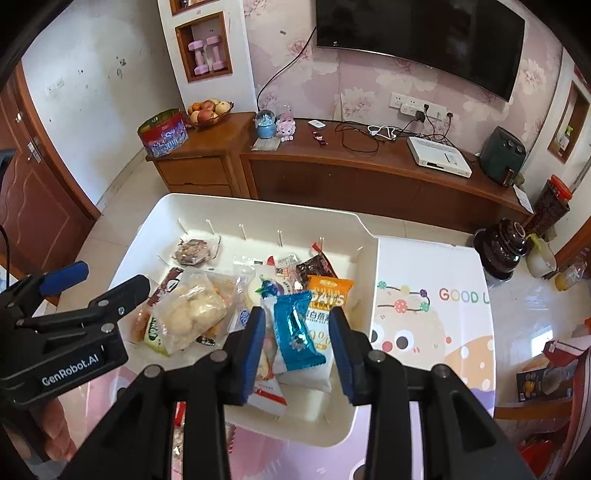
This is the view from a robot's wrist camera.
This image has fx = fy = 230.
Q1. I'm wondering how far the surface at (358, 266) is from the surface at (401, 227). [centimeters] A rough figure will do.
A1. 102 cm

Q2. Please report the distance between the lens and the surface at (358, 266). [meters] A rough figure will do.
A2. 0.29 m

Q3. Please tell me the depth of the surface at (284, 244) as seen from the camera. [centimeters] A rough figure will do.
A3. 33 cm

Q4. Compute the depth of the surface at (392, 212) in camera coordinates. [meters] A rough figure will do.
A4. 1.14 m

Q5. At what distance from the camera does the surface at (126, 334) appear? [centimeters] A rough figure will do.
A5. 24 cm

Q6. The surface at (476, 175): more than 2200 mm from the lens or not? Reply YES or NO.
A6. NO

